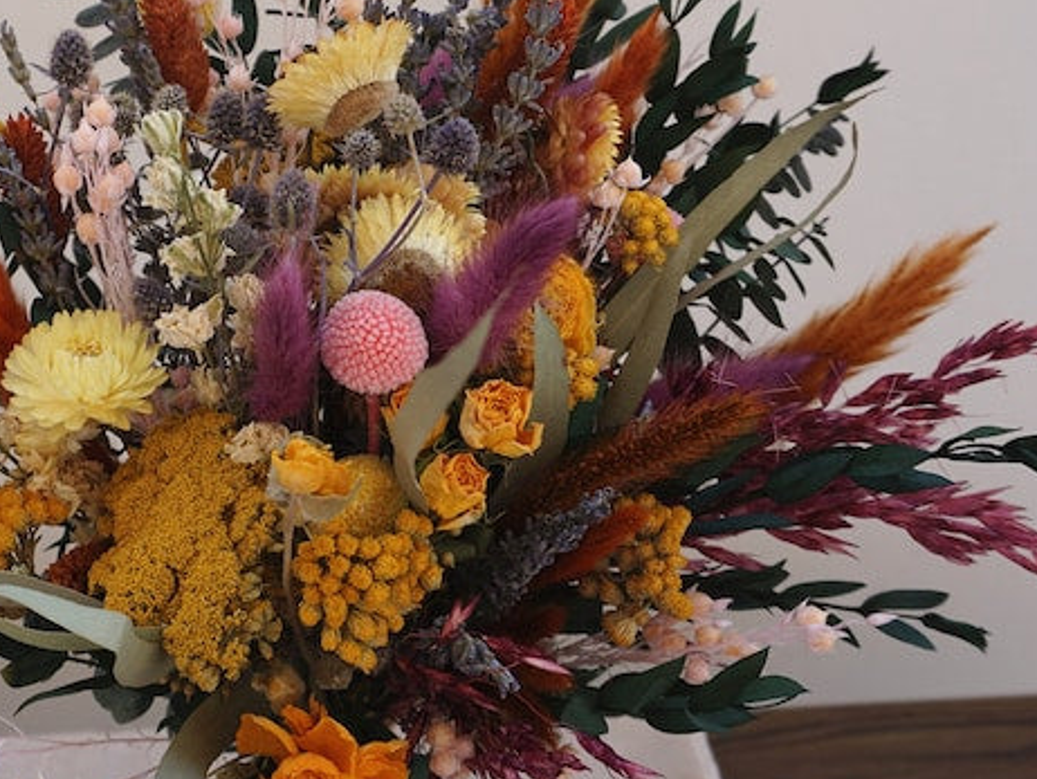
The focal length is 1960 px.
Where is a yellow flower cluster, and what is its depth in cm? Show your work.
Position in the image: (191, 548)
Endpoints: (169, 420), (214, 688)
Apparent span = √((214 - 169)² + (688 - 420)²) = 272 px
Physical span ≈ 7.4 cm
Distance from the camera = focal length × physical span / apparent span = 1960 × 7.4 / 272 = 53.3 cm
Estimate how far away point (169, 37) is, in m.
0.57
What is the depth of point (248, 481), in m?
0.54
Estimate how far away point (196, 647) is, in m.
0.53
